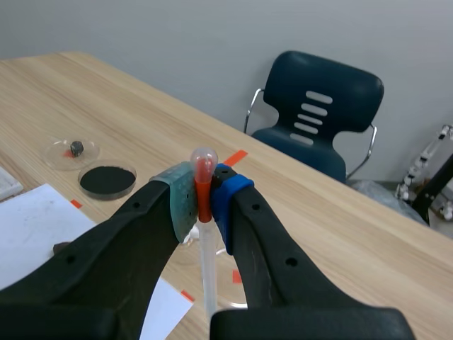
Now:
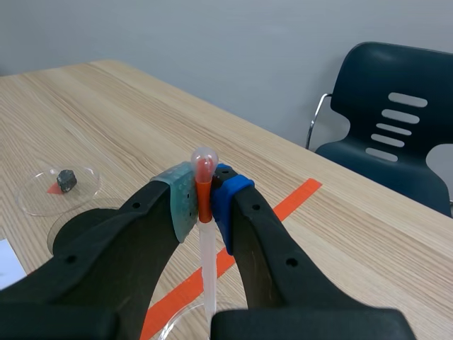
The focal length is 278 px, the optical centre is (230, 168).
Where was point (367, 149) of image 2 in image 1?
[291, 135]
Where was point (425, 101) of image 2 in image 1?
[331, 99]
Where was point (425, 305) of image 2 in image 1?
[296, 212]
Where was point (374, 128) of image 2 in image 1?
[296, 118]
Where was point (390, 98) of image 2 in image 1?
[307, 95]
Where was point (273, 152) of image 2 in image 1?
[217, 132]
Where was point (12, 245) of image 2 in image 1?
[53, 186]
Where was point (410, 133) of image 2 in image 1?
[322, 123]
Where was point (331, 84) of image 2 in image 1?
[264, 81]
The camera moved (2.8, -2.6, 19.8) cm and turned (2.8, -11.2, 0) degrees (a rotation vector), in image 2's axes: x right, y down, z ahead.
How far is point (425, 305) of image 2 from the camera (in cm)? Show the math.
In image 1: (296, 212)
Lens distortion: small
With the camera's turn undone = (296, 212) rotated by (-2.8, 11.2, 0) degrees = (358, 230)
Parallax in y = 230 − 305 = -75 px
Pixels from centre = 230 − 168 = 62 px
Depth = (focal length × move down − pixels from centre × move ahead) / parallax = (278 × (-2.6) − 62 × 19.8) / (-75) = (-722.8 − 1227.6) / (-75) = -1950.4 / (-75) = 26.0 cm
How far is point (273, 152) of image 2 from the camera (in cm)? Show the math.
In image 1: (217, 132)
Lens distortion: small
With the camera's turn undone = (217, 132) rotated by (-2.8, 11.2, 0) degrees = (272, 145)
Parallax in y = 145 − 152 = -7 px, too small to triangulate
Depth ≈ 44.2 cm
